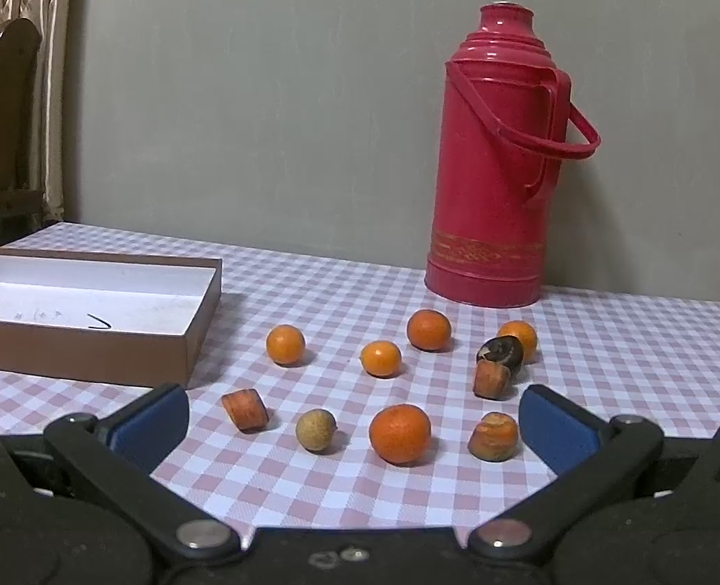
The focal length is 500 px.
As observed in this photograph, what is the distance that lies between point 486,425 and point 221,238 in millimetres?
630

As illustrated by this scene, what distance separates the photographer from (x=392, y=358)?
417mm

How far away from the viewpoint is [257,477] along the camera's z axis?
0.951 ft

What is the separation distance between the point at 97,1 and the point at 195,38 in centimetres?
26.2

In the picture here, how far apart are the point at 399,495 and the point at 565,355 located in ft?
0.904

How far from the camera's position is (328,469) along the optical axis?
0.993 ft

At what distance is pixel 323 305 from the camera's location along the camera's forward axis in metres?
0.572

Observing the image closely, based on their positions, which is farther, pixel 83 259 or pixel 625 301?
pixel 625 301

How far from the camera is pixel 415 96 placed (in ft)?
2.293

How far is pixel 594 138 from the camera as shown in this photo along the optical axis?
0.548 m

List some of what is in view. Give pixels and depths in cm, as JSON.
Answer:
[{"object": "reddish stub", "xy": [245, 410], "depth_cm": 32.6}, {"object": "tan round fruit", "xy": [315, 429], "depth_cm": 31.1}, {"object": "large orange", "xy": [399, 434], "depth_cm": 30.3}, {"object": "tall red thermos", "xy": [495, 159], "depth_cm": 54.8}]

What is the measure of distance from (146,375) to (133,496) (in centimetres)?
33.4

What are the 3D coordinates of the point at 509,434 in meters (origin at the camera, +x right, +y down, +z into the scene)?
(0.097, 0.094, 0.315)

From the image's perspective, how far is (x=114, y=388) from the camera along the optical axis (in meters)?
0.362

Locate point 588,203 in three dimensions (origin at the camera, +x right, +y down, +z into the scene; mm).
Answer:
(333, -126, 682)

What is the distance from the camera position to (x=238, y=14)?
719 millimetres

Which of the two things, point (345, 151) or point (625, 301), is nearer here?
point (625, 301)

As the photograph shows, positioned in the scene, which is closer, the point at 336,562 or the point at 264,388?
the point at 336,562
